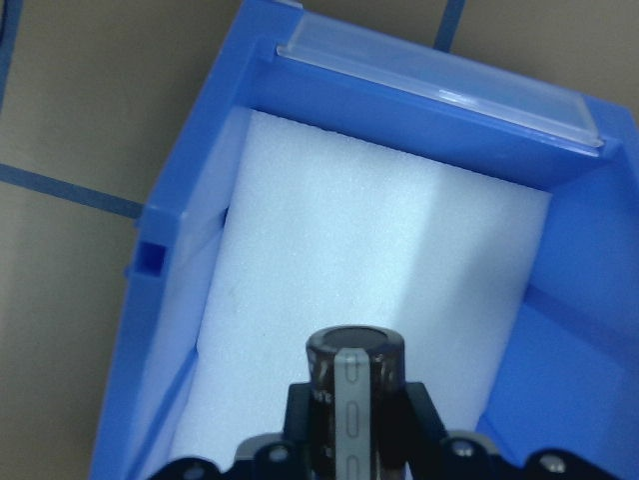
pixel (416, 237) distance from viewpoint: 0.277 m
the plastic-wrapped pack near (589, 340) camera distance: can't see any plastic-wrapped pack
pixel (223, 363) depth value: 0.284 m
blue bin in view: yes
